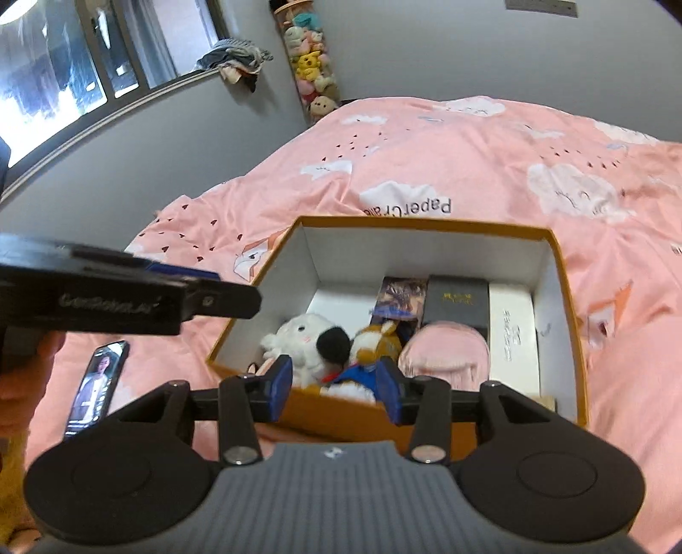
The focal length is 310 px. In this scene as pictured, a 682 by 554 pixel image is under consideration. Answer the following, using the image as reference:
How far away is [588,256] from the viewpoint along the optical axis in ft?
1.05

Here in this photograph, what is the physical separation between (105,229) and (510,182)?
1454 millimetres

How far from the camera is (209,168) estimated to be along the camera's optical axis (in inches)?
59.83

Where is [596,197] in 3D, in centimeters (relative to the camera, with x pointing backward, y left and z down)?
(-41.6, -47.6, -16.0)

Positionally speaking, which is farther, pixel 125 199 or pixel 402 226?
pixel 125 199

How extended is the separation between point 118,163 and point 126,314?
56.30 inches

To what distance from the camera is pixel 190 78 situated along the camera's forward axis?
1.27 m

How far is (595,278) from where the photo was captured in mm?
282

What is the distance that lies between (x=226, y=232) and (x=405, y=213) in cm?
34.9

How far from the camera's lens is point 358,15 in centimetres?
141.5

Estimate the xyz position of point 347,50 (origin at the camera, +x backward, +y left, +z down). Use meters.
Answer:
(-1.631, -0.077, -1.501)

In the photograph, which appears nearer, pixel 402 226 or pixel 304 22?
pixel 402 226

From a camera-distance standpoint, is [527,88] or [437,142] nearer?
[437,142]

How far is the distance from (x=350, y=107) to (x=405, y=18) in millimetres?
961

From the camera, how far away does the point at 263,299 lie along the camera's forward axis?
1.049 feet

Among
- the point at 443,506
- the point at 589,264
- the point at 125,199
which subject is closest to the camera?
the point at 443,506

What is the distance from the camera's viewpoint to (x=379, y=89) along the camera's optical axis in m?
1.75

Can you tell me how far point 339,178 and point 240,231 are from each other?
21.9 centimetres

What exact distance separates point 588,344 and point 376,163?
0.47 meters

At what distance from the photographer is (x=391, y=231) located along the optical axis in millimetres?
355

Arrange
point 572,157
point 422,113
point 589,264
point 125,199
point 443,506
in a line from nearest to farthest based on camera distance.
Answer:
point 443,506 < point 589,264 < point 572,157 < point 422,113 < point 125,199

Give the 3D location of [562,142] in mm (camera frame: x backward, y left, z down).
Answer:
(-529, -512, -322)

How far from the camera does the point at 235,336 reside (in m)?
0.28
